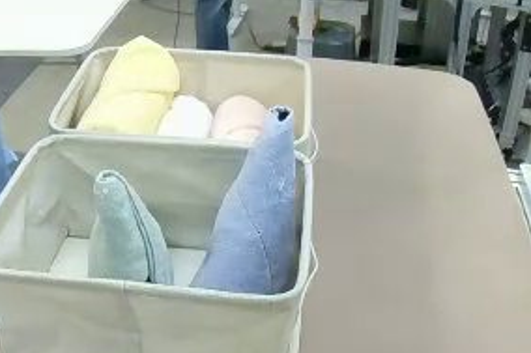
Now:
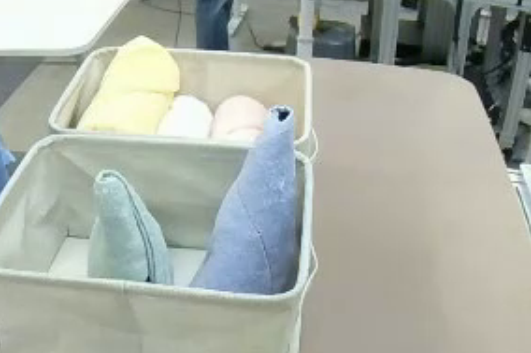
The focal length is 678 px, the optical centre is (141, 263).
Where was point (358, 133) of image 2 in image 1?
[357, 133]
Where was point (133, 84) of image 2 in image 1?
[133, 84]
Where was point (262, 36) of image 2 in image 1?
[262, 36]
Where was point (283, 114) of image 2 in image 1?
[282, 115]
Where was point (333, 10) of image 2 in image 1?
[333, 10]
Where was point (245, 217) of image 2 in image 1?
[245, 217]
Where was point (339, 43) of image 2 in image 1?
[339, 43]
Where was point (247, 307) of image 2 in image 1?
[247, 307]
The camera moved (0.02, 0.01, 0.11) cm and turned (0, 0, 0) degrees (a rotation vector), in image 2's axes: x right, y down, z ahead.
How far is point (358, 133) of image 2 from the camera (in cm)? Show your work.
Same point in image 1: (357, 133)
Lens distortion: too large to triangulate
Estimated depth ≈ 94.2 cm
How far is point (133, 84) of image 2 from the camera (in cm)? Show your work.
Same point in image 1: (133, 84)
Lens distortion: small
Without the rotation = (133, 84) rotated by (0, 0, 0) degrees = (133, 84)
Shift in x = 133 - 133 = 0 px, too small to triangulate
Estimated depth ≈ 77.5 cm
